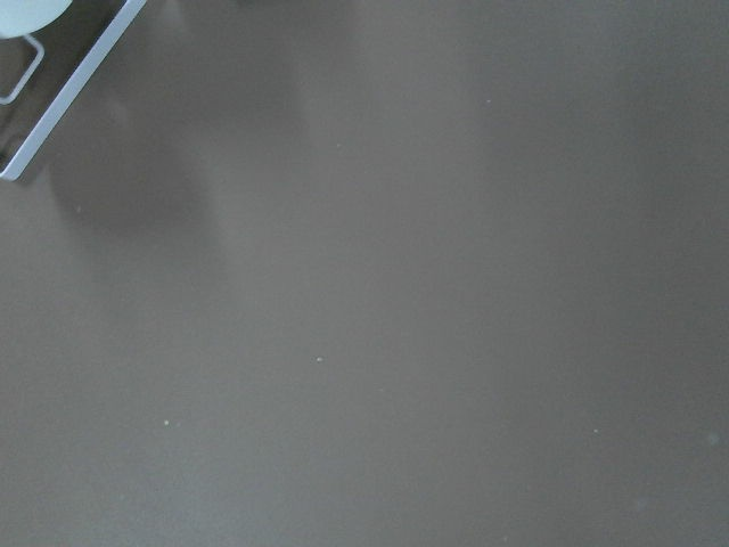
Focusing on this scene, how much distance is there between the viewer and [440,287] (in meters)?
0.35

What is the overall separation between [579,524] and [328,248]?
24.7 cm

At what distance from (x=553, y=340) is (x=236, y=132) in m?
0.25

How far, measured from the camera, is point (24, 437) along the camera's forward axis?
0.35 m

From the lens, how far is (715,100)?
34.5 cm

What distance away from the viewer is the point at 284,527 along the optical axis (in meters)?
0.35

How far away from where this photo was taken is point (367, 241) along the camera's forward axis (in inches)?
13.67

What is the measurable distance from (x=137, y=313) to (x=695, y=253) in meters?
0.37

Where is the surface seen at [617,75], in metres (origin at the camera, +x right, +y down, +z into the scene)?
(0.165, -0.131, 0.345)

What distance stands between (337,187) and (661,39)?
23.3 cm

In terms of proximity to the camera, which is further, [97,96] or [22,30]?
[97,96]

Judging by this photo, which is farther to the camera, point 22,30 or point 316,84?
point 316,84

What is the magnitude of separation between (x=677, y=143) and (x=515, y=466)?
0.24 metres

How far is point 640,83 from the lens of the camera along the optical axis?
34.5 centimetres

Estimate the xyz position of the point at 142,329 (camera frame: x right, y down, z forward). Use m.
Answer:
(-0.146, 0.035, 0.349)

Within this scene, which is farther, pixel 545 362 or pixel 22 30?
pixel 545 362

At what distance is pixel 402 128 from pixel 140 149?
0.17 metres

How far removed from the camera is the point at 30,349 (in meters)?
0.35

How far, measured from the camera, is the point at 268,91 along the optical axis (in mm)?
346

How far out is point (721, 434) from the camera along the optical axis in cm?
34.9

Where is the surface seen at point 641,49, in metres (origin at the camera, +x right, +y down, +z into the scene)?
(0.181, -0.148, 0.345)
